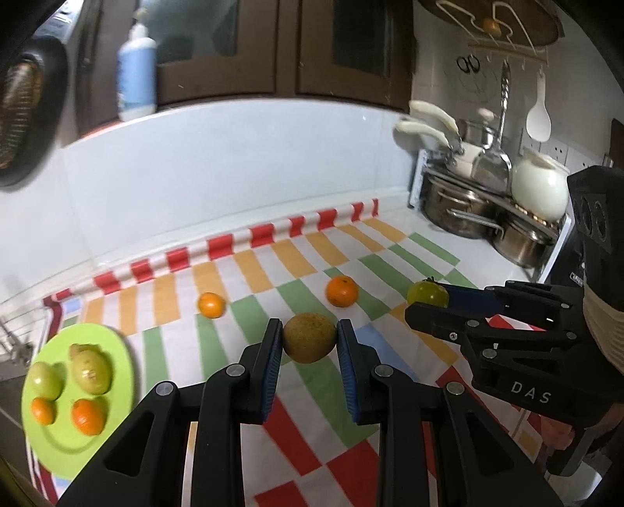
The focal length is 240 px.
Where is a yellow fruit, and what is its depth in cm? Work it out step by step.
Location: (308, 335)
Edge pixels: (308, 312), (310, 362)
Size in pixels = √((310 − 308)² + (362 − 312)²) = 50 px
Real size ≈ 2.4 cm
Distance from the camera = focal length × real size / size in pixels = 240 × 2.4 / 50 = 11.5 cm
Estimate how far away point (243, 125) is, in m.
0.30
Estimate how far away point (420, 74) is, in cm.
43.5
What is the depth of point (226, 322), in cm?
27.2
